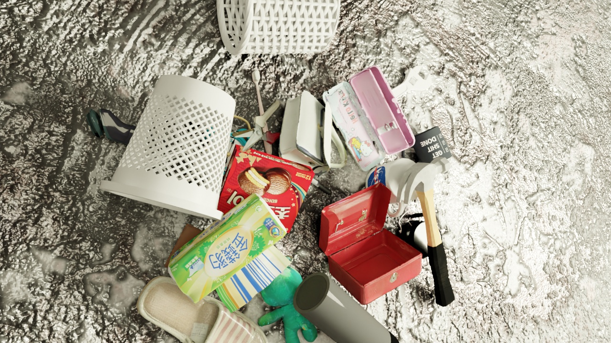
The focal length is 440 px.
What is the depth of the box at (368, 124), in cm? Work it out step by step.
Endpoints: (352, 76), (395, 153)
Physical span ≈ 19.6 cm
Span in the image = √((395 − 352)² + (153 − 76)²) = 88 px
Depth = focal length × physical span / span in the image = 440 × 19.6 / 88 = 98.0 cm
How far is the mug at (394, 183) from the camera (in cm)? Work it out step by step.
Endpoints: (395, 159), (395, 217)
Physical span ≈ 12.5 cm
Span in the image = 217 − 159 = 58 px
Depth = focal length × physical span / span in the image = 440 × 12.5 / 58 = 94.8 cm
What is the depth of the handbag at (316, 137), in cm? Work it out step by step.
Endpoints: (313, 96), (313, 171)
Physical span ≈ 15.5 cm
Span in the image = 171 − 96 = 75 px
Depth = focal length × physical span / span in the image = 440 × 15.5 / 75 = 90.9 cm
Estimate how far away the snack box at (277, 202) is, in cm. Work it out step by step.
Endpoints: (225, 173), (305, 198)
Physical span ≈ 15.7 cm
Span in the image = √((305 − 225)² + (198 − 173)²) = 84 px
Depth = focal length × physical span / span in the image = 440 × 15.7 / 84 = 82.2 cm
